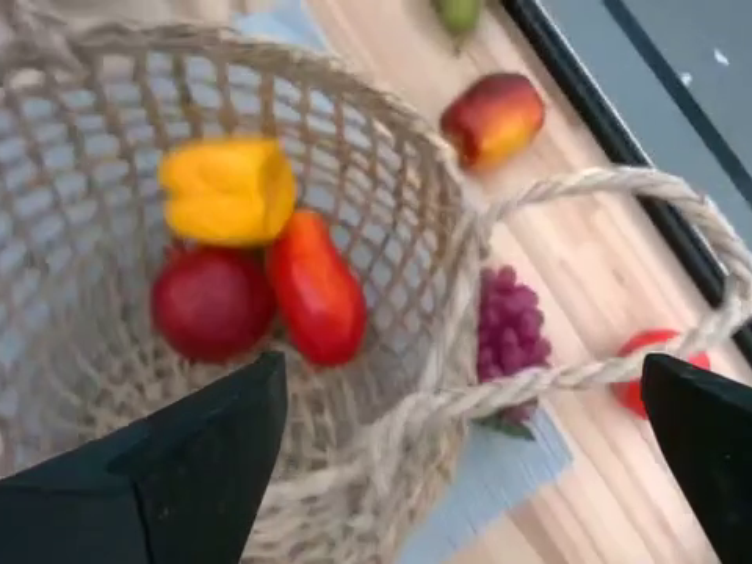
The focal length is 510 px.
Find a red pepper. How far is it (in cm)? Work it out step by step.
Location: (317, 290)
Edges: (288, 219), (346, 363)
Size in pixels = sqrt((346 - 288)**2 + (363 - 219)**2) = 155 px
Physical size ~ 10.6 cm
Distance = focal length * physical size / size in pixels = 510 * 10.6 / 155 = 34.9 cm
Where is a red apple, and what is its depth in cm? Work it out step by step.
Location: (210, 301)
Edges: (152, 300), (274, 310)
Size in pixels = sqrt((274 - 152)**2 + (310 - 300)**2) = 122 px
Physical size ~ 7.9 cm
Distance = focal length * physical size / size in pixels = 510 * 7.9 / 122 = 33.0 cm
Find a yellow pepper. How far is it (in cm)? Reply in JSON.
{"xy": [226, 188], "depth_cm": 29.7}
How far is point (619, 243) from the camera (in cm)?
47.6
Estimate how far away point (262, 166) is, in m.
0.297
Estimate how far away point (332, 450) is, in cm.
38.0
